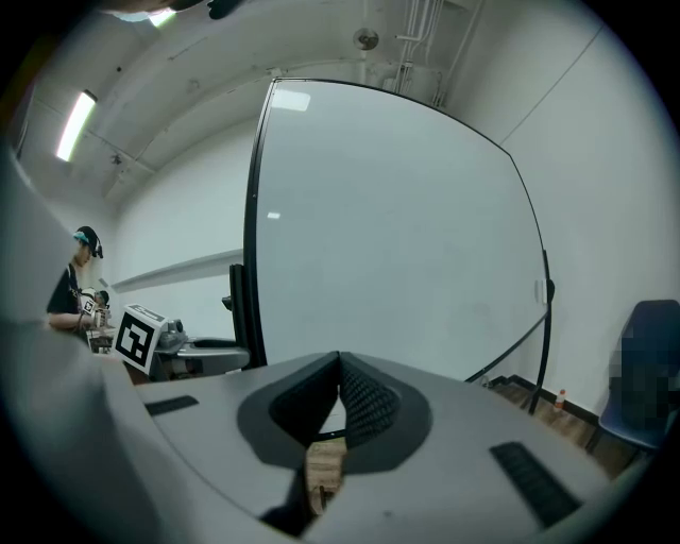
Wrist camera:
Please compare pixel column 221, row 310 and pixel column 239, row 367 and say which is nearer to the camera. pixel column 239, row 367
Please compare pixel column 199, row 345 and pixel column 213, row 182 and say which is nearer to the camera. pixel column 199, row 345
what is distance of pixel column 194, row 312 to the camera
Use cm. 107.7
What's the distance from my viewpoint to pixel column 198, row 235 (cm)? 105.7
